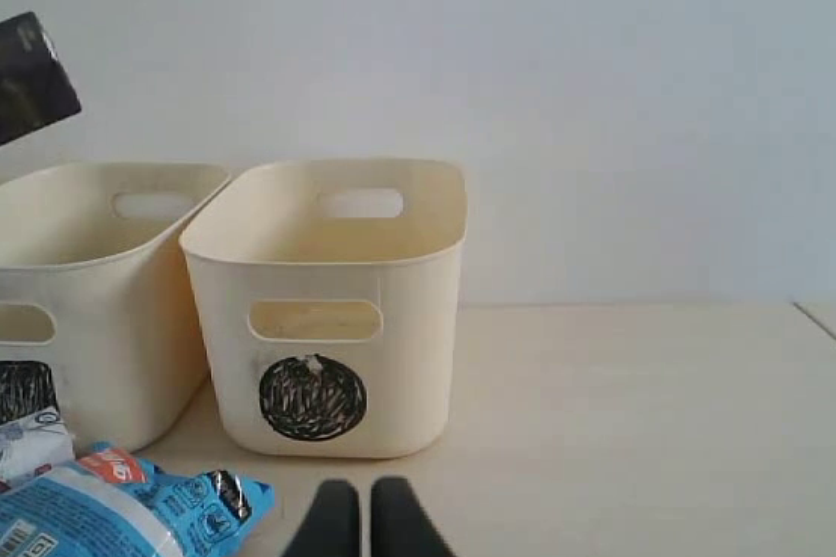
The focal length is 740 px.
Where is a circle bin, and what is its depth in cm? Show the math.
Location: (362, 370)
Endpoints: (198, 307), (456, 307)
Size in the image = 456 - 198 = 258 px
Physical size ≈ 15.6 cm
Depth = focal length * physical size / size in the image = 740 * 15.6 / 258 = 44.7 cm
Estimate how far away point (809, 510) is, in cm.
43.1
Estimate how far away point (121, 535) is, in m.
0.346
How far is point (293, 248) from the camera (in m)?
0.647
